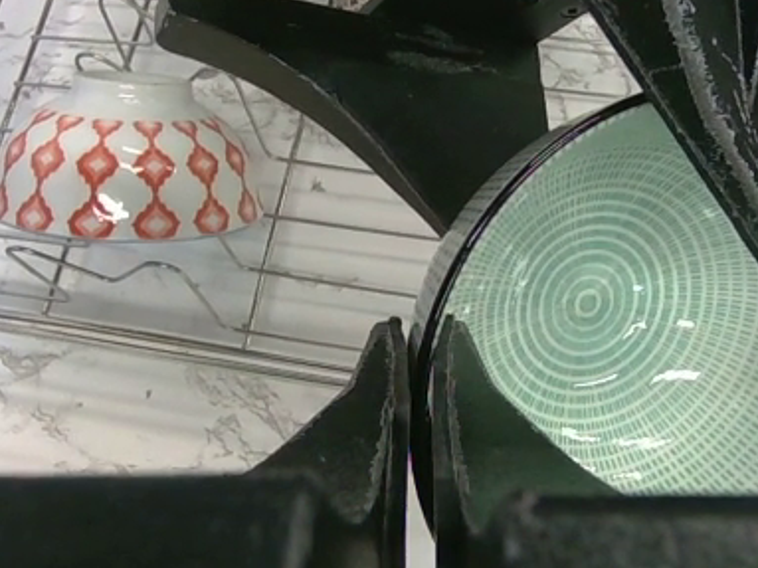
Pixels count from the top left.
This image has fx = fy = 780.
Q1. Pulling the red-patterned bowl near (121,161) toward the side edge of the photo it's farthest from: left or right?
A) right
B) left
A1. A

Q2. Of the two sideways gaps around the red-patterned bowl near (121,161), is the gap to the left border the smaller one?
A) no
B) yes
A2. B

